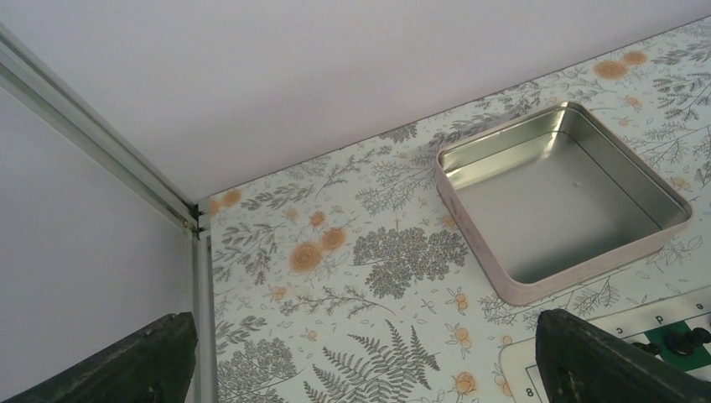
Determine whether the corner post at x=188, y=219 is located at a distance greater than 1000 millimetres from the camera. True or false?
false
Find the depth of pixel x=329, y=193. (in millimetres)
It's roughly 490 millimetres from the lens.
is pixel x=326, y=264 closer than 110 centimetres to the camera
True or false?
true
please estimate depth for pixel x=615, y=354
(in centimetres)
Somewhere near 6.6 centimetres.
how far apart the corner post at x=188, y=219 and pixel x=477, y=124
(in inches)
Around 17.5 inches.
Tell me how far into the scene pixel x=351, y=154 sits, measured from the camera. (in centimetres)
52.0 centimetres or so.
